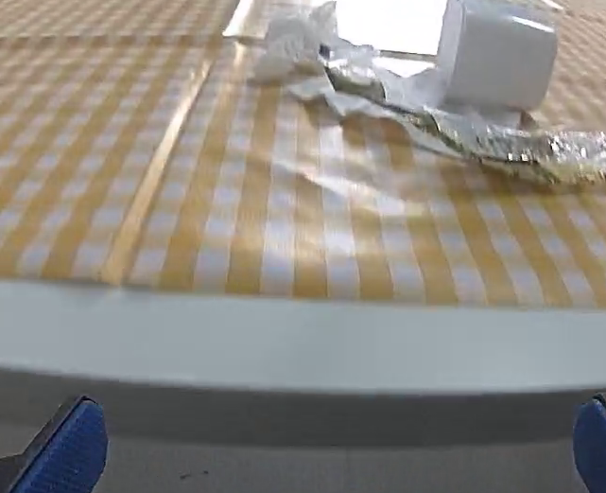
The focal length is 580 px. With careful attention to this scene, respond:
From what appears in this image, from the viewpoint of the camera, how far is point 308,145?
0.266m

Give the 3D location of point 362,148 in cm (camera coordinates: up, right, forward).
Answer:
(4.6, 2.8, 26.8)

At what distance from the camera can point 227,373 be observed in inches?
6.14

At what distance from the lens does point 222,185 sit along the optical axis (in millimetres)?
233

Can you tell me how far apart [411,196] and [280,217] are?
5.7cm

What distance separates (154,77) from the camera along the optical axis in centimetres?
32.7

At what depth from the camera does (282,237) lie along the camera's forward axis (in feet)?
0.678

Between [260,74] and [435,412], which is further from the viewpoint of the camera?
[260,74]

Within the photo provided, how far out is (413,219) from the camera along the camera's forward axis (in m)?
0.223

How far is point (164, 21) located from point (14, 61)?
13.0 cm

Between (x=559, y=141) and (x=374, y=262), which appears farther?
(x=559, y=141)

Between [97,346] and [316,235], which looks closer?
[97,346]

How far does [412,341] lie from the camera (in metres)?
0.170

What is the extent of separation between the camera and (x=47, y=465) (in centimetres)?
8.8

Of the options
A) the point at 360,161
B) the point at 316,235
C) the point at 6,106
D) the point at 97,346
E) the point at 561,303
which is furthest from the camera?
the point at 6,106

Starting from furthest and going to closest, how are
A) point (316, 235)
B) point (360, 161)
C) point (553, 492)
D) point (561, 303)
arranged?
point (553, 492) > point (360, 161) > point (316, 235) > point (561, 303)

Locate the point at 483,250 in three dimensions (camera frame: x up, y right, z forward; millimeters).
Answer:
(-1, 67, 209)

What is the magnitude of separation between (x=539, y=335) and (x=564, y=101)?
0.239m

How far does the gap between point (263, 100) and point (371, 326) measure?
171mm

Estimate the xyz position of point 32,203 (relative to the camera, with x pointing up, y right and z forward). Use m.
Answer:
(0.017, -0.108, 0.214)

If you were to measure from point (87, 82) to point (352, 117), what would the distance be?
15.6cm

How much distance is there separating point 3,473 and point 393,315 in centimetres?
12.5

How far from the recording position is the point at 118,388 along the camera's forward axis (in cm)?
15.3
